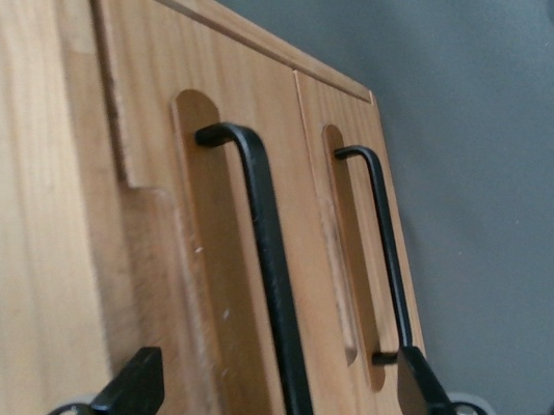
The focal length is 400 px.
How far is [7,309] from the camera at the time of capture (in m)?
0.162

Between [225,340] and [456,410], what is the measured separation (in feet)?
0.349

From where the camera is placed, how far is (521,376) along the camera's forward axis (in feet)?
1.153

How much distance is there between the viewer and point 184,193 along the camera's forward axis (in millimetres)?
175

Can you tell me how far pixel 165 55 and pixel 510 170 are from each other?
313 millimetres

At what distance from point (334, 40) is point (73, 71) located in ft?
1.161

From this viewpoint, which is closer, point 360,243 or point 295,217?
point 295,217

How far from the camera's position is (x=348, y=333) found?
10.75 inches

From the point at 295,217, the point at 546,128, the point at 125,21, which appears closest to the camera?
the point at 125,21

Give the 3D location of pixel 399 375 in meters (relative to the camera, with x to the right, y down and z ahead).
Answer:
(0.042, 0.057, 0.132)

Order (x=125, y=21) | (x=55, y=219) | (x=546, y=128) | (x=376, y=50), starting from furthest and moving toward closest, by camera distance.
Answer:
1. (x=376, y=50)
2. (x=546, y=128)
3. (x=125, y=21)
4. (x=55, y=219)

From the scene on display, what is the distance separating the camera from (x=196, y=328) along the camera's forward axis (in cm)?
16.6

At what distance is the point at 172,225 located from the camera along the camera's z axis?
0.167 meters

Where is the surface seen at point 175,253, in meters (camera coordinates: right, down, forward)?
(-0.041, 0.019, 0.166)

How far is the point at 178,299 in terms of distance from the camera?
6.39 inches

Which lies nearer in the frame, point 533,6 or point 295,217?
point 295,217

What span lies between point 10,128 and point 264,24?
399 mm

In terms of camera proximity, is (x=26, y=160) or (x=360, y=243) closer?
(x=26, y=160)

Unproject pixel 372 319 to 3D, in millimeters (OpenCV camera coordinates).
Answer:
(74, 86, 303)

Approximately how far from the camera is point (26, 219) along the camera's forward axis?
156 mm

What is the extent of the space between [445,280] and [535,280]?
0.260ft

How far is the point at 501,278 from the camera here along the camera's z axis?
35.8cm

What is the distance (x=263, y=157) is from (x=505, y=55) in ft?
0.975
